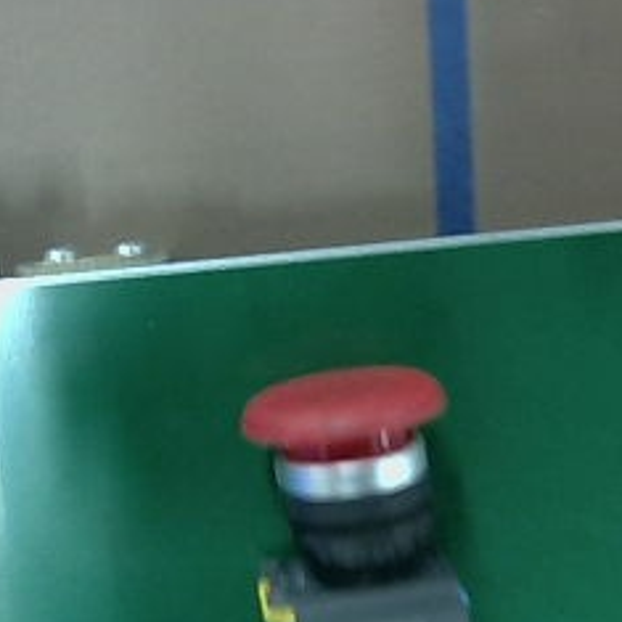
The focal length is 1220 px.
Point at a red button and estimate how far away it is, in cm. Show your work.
Position in the image: (340, 414)
Opposite edges: (245, 428), (446, 399)
Span in the image = √((446 − 245)² + (428 − 399)²) = 203 px
True span ≈ 4.1 cm
Distance from the camera = focal length × true span / span in the image = 1220 × 4.1 / 203 = 24.6 cm
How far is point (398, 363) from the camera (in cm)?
25.9
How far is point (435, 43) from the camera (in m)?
0.332
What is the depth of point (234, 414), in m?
0.261
